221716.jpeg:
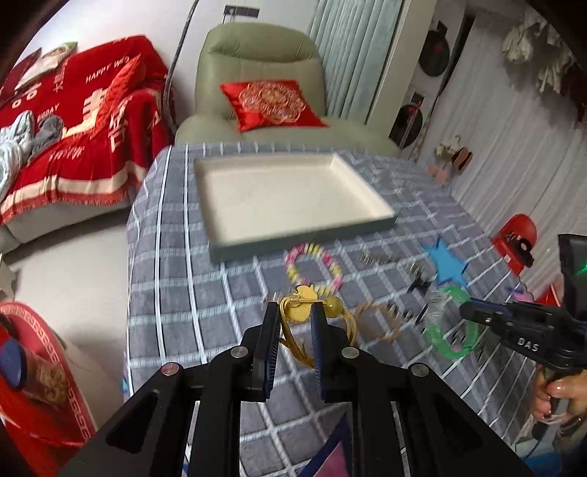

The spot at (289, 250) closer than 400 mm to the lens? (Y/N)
Y
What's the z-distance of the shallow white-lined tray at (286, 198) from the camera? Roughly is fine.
The depth of the shallow white-lined tray at (286, 198) is 352 mm.
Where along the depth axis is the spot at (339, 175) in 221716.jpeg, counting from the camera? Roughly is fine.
The camera is separated from the spot at (339, 175) in 221716.jpeg by 446 mm.
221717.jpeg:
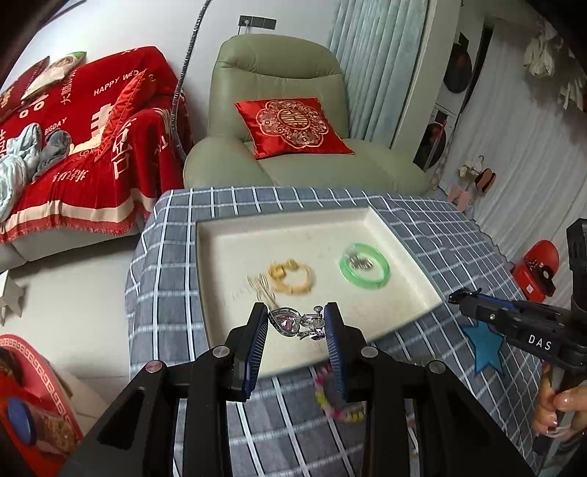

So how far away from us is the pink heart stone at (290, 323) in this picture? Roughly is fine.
The pink heart stone at (290, 323) appears at a camera distance of 125 mm.
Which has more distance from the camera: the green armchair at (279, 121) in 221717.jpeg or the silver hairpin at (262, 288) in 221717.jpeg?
Checking the silver hairpin at (262, 288) in 221717.jpeg against the green armchair at (279, 121) in 221717.jpeg, the farther from the camera turns out to be the green armchair.
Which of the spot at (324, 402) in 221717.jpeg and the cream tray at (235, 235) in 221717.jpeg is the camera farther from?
Of the spot at (324, 402) in 221717.jpeg and the cream tray at (235, 235) in 221717.jpeg, the one farther from the camera is the cream tray at (235, 235) in 221717.jpeg.
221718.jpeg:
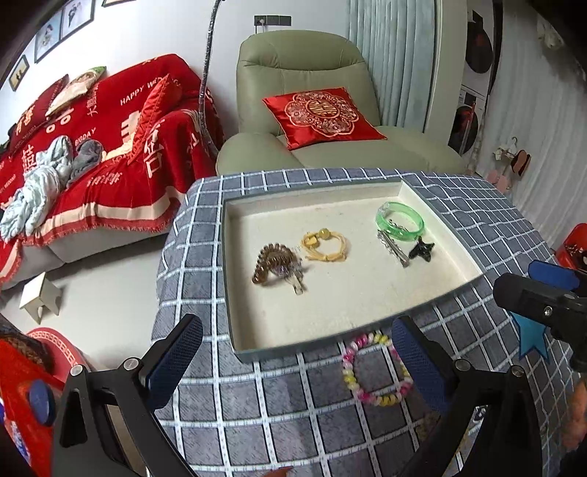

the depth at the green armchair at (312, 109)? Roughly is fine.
Relative to the camera, the green armchair at (312, 109) sits at a depth of 785 mm.
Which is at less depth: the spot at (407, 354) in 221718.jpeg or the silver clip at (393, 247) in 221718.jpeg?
Comparing the spot at (407, 354) in 221718.jpeg with the silver clip at (393, 247) in 221718.jpeg, the nearer to the camera is the spot at (407, 354) in 221718.jpeg.
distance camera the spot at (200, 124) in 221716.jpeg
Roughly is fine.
In camera coordinates, the spot at (200, 124) in 221716.jpeg has a depth of 670 mm.
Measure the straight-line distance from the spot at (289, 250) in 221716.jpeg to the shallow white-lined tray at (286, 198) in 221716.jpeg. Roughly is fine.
The distance separating the spot at (289, 250) in 221716.jpeg and the shallow white-lined tray at (286, 198) in 221716.jpeg is roughly 109 mm.
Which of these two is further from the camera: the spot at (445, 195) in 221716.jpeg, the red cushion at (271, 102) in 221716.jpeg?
Of the spot at (445, 195) in 221716.jpeg and the red cushion at (271, 102) in 221716.jpeg, the one sitting further away is the red cushion at (271, 102) in 221716.jpeg.
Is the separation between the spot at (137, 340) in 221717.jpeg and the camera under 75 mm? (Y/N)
N
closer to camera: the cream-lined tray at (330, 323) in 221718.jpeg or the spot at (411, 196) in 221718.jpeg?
Comparing how far the cream-lined tray at (330, 323) in 221718.jpeg and the spot at (411, 196) in 221718.jpeg are from the camera, the nearer is the cream-lined tray at (330, 323) in 221718.jpeg.
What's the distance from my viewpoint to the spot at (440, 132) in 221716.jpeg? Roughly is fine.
Measured from the camera, the spot at (440, 132) in 221716.jpeg is 1847 mm away.
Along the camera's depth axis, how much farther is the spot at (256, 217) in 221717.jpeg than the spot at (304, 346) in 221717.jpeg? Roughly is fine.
The depth gap between the spot at (304, 346) in 221717.jpeg and the farther spot at (256, 217) in 221717.jpeg is 91 mm.
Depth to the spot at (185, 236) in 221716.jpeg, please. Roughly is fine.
The estimated depth of the spot at (185, 236) in 221716.jpeg from the camera is 267 mm.
